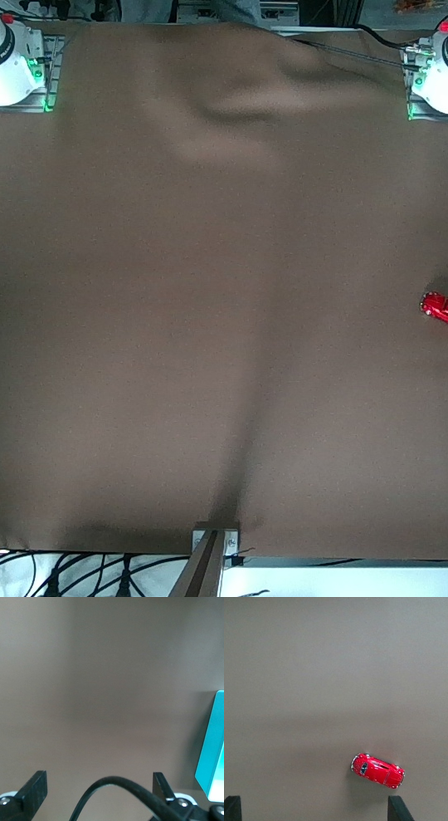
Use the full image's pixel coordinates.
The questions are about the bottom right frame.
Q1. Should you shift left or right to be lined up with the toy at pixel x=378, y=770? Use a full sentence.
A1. To center on the toy at pixel x=378, y=770, the arm must translate right.

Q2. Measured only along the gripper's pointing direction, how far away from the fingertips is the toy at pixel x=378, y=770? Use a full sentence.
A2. Along the tool axis, the toy at pixel x=378, y=770 sits beyond the tool tip by 32.9 cm.

